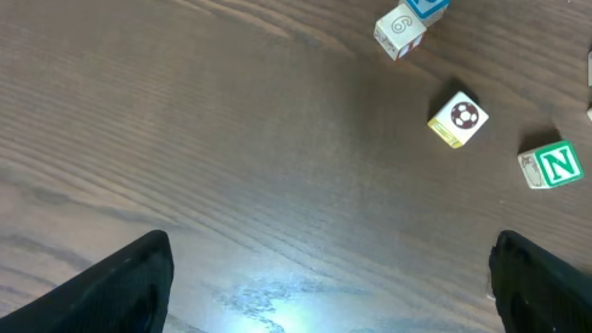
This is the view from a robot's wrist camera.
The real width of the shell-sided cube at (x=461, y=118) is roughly 1.4 inches.
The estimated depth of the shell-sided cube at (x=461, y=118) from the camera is 11.9 inches.
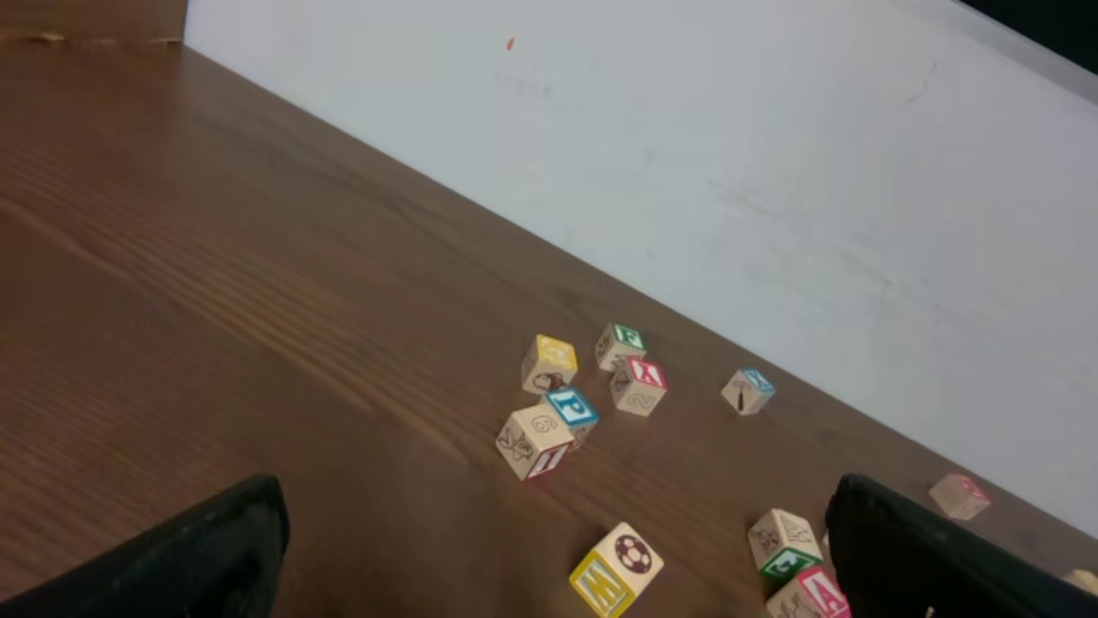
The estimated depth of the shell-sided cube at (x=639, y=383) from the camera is 16.4 inches.
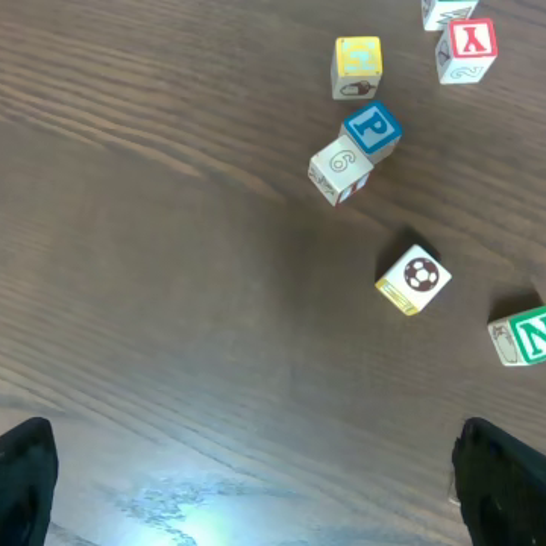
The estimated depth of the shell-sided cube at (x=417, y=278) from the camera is 11.9 inches.
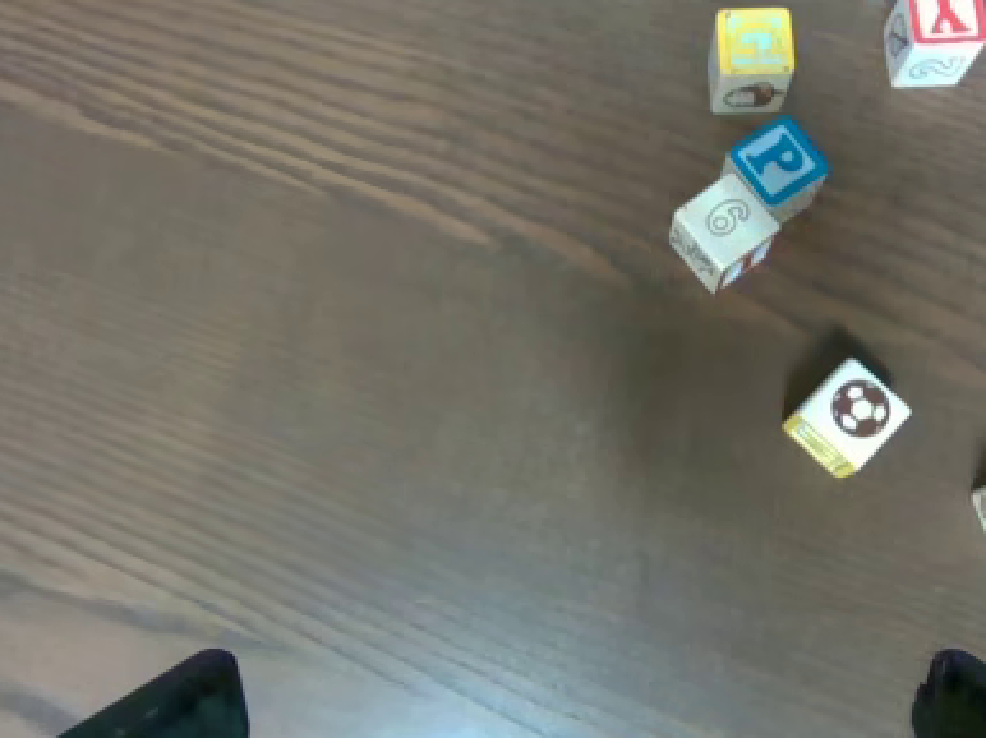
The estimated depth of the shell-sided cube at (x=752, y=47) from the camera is 13.1 inches.
